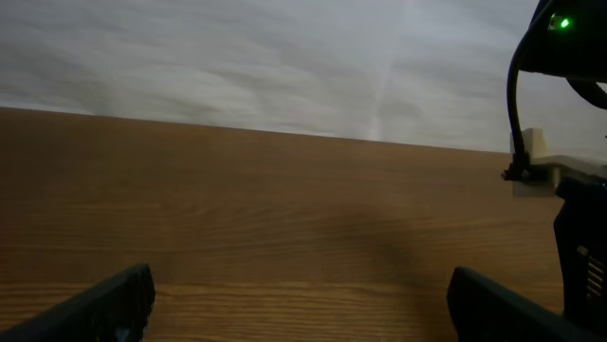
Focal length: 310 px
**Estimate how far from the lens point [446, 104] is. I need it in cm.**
Around 65.1 cm.

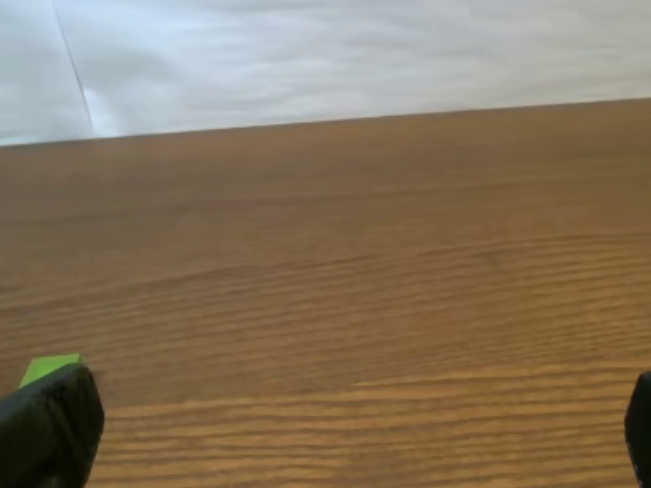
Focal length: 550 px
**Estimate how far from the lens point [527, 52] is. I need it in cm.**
Around 58.7 cm.

